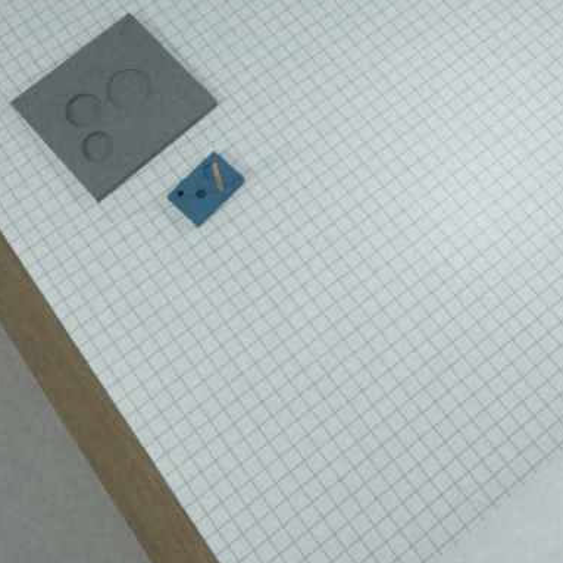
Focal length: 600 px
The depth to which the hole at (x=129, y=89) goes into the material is 0.4 cm.
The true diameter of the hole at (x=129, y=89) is 5.5 cm.
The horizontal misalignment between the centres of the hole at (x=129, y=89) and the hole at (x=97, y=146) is 8.1 cm.
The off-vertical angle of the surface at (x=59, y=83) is 90°.
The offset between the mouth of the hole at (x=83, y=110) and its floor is 0.7 cm.
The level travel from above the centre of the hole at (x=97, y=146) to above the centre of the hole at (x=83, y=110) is 5.0 cm.
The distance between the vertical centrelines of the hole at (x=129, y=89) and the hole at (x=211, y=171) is 14.7 cm.
